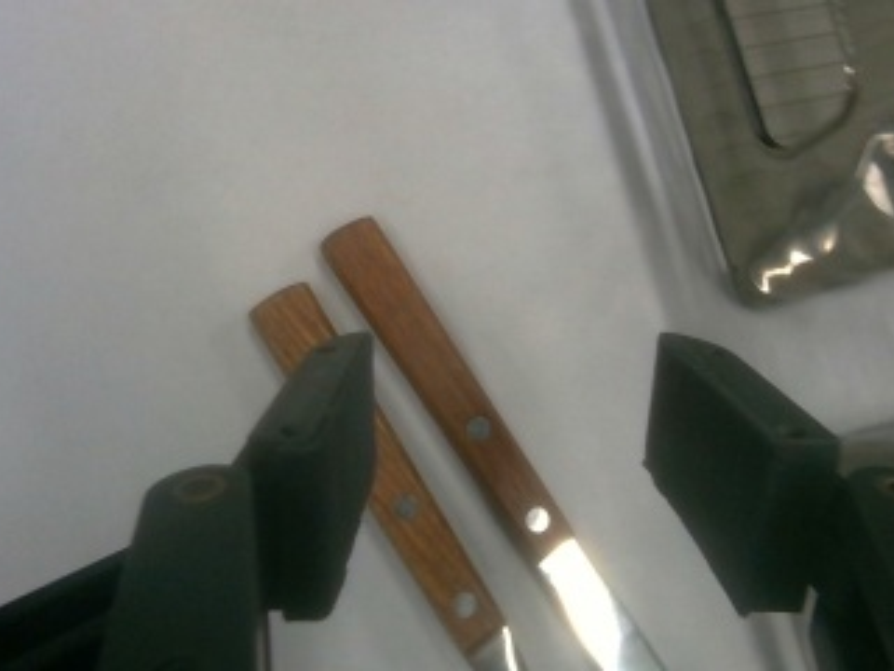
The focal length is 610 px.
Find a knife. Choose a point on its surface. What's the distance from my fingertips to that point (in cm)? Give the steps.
Where the fingertips would meet: at (505, 371), depth ≈ 11.2 cm
Knife: at (364, 261), depth ≈ 16.1 cm
Ahead = object depth − fingertip depth = 16.1 − 11.2 = 4.9 cm
Right of the fingertips ≈ -3.3 cm
Down from the fingertips ≈ -2.6 cm
Total distance = √(ahead² + right² + down²) = √(4.9² + (-3.3)² + (-2.6)²) = 6.5 cm
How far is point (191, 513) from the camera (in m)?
0.06
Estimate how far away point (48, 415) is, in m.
0.15
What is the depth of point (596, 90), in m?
0.18
